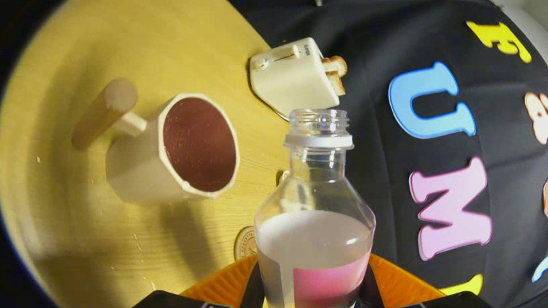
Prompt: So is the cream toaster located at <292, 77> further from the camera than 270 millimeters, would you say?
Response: yes

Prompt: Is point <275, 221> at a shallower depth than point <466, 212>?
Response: yes

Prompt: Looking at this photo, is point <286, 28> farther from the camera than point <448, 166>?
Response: yes

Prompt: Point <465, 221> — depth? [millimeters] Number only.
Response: 482

